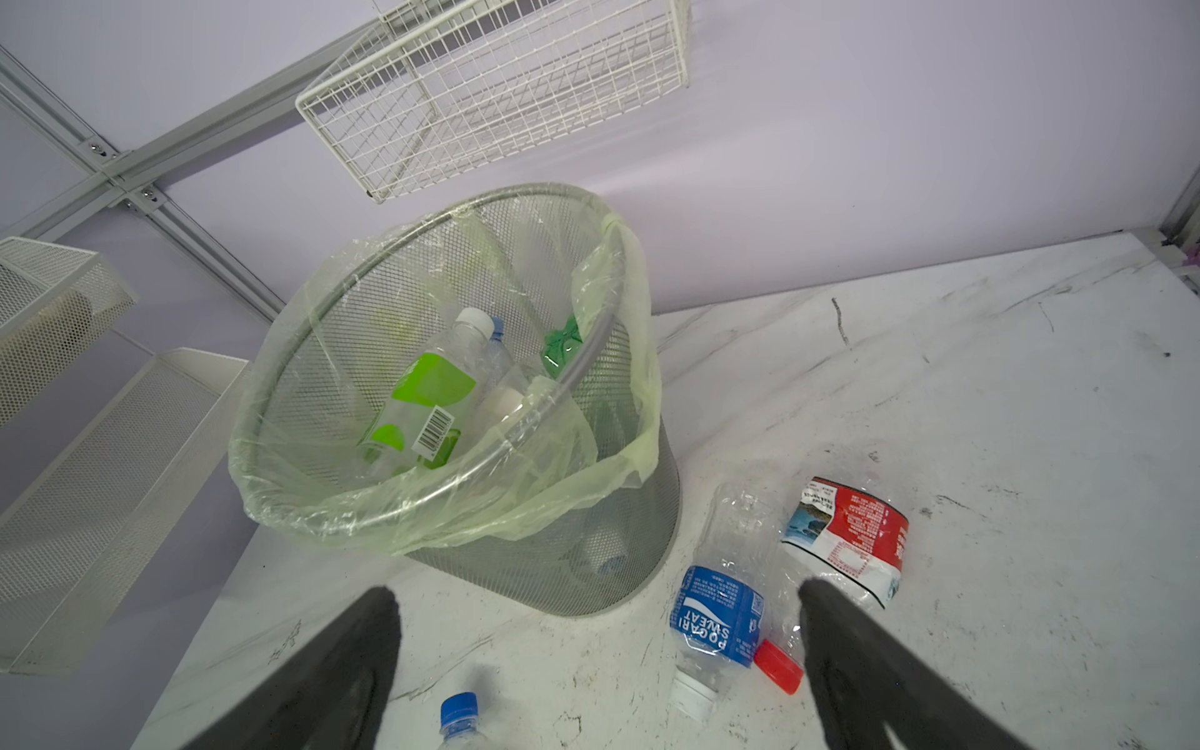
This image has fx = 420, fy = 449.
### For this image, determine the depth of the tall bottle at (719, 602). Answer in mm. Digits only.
311

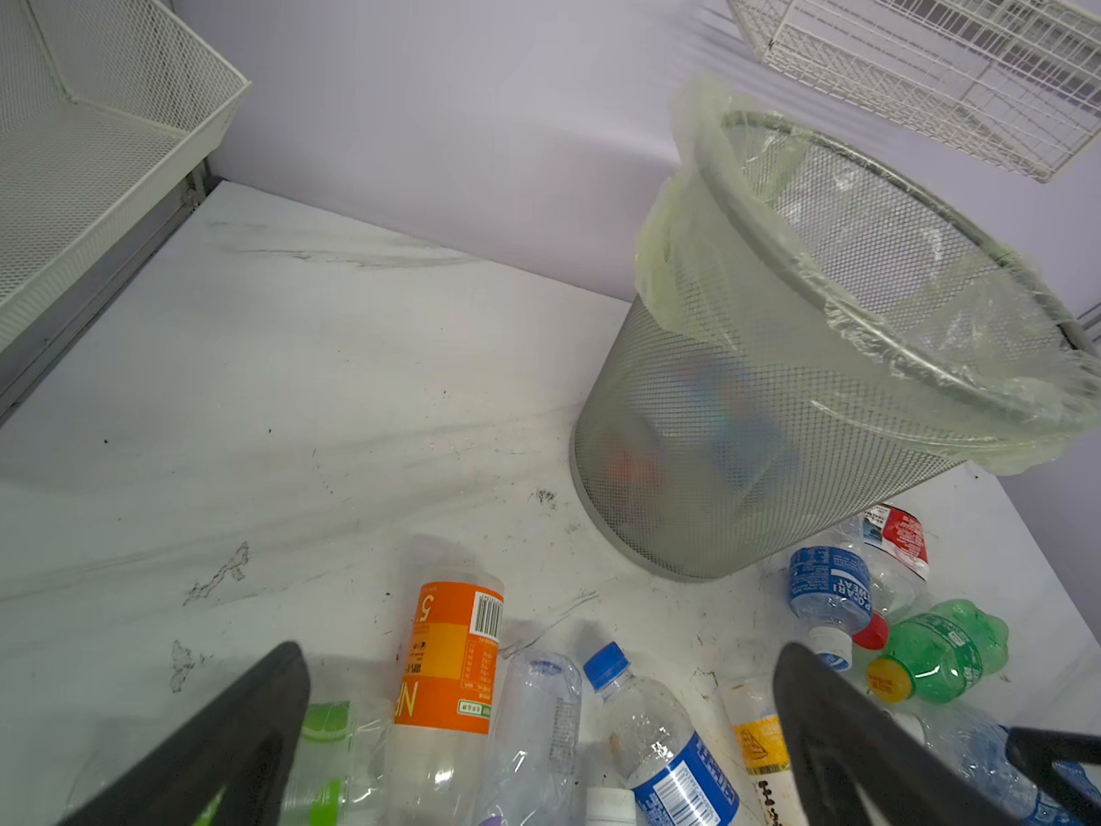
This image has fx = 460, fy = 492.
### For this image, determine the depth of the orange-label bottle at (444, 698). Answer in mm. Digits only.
269

